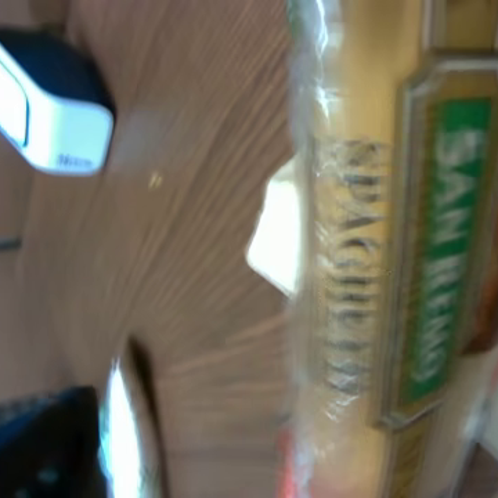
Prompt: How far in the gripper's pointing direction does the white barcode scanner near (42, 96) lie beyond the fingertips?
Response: around 315 mm

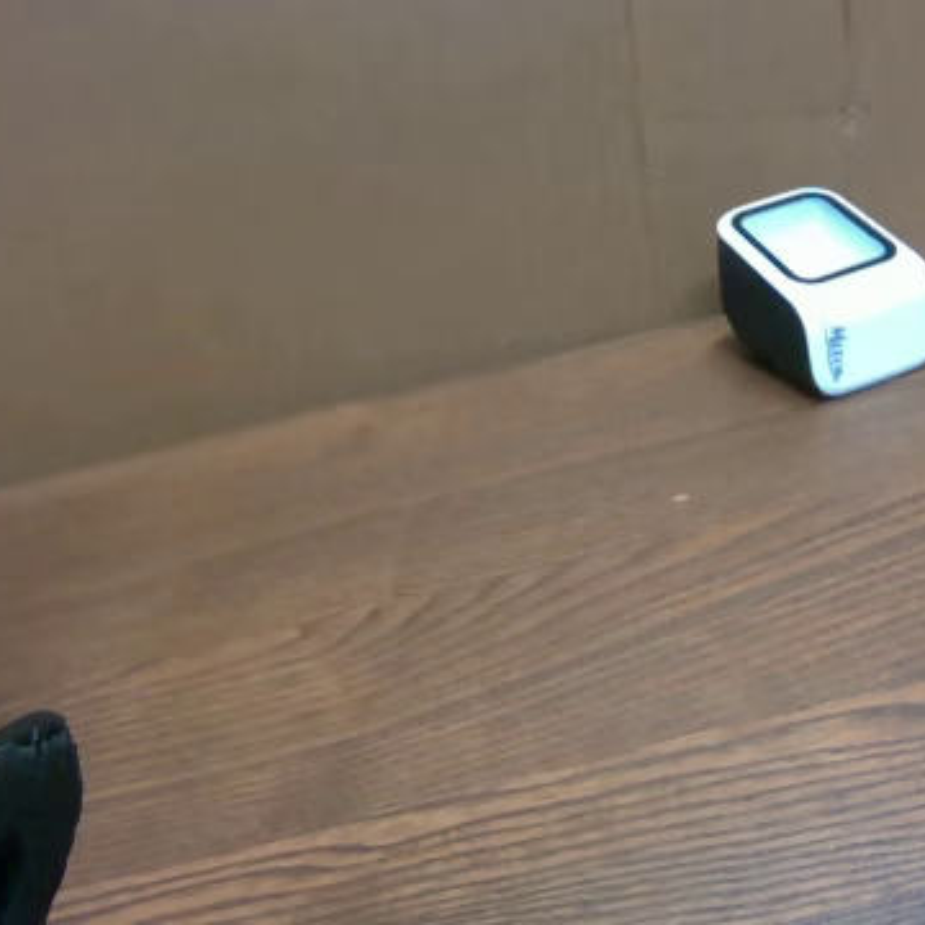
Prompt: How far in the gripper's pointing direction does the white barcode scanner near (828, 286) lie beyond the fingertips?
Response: around 397 mm

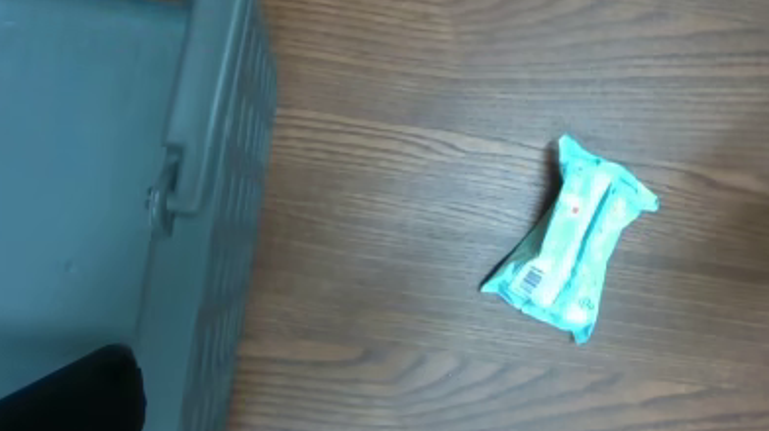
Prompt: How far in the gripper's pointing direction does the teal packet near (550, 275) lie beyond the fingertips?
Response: around 290 mm

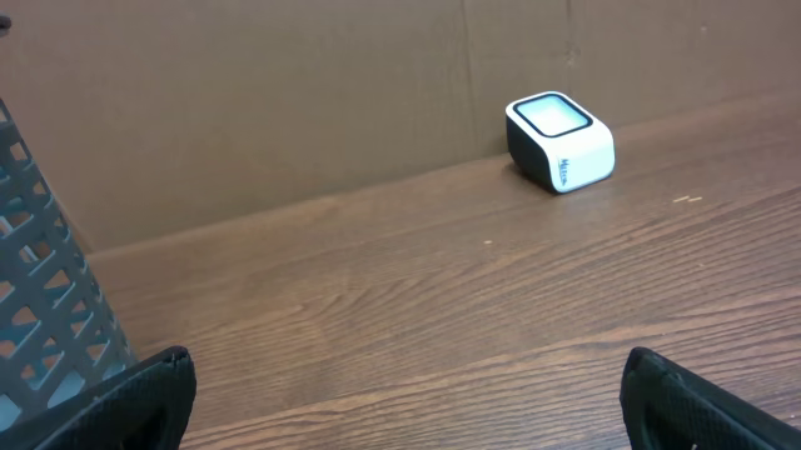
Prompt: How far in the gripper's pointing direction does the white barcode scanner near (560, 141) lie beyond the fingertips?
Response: around 393 mm

